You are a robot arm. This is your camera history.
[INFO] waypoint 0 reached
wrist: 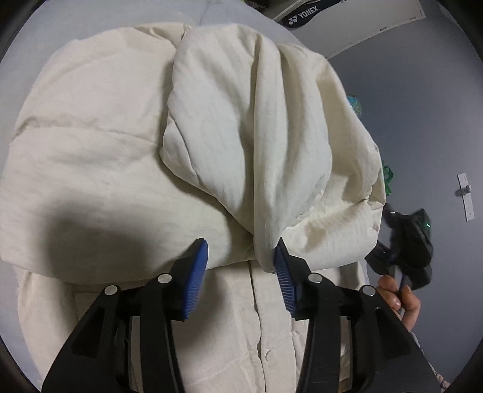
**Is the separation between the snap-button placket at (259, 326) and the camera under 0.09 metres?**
no

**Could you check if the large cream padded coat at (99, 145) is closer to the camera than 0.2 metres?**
yes

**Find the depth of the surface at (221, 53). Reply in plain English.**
Around 0.104 metres.

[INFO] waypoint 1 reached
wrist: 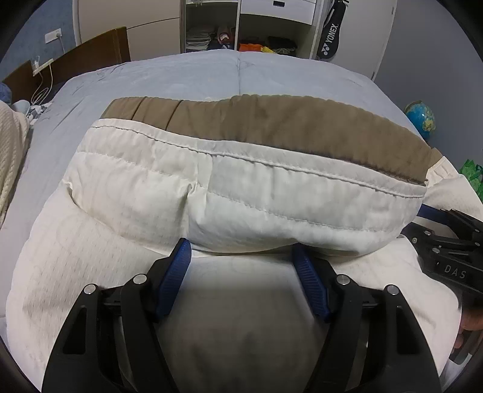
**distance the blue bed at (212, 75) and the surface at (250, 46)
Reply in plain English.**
Around 1.085 metres, point to point.

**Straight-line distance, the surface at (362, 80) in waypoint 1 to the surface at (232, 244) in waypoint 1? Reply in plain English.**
About 0.838 metres, straight-line.

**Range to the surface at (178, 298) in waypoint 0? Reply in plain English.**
Somewhere near 0.069 metres.

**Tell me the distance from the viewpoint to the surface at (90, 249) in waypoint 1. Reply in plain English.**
About 0.109 metres.

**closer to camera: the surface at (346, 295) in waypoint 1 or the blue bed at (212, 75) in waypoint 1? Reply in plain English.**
The surface at (346, 295) in waypoint 1, I think.

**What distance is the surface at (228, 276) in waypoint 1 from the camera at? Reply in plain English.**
I'd estimate 0.111 metres.

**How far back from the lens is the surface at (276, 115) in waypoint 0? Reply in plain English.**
It's about 0.107 metres away.

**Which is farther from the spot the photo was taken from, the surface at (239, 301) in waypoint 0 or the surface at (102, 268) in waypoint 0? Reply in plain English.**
That would be the surface at (239, 301) in waypoint 0.

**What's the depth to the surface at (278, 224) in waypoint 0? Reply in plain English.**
About 0.111 metres.

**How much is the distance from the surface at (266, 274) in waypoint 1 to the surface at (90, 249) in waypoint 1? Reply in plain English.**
I get 0.136 metres.

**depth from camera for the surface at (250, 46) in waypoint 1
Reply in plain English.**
It's roughly 1.055 metres from the lens.

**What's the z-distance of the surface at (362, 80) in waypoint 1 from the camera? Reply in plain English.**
0.529 metres, roughly.

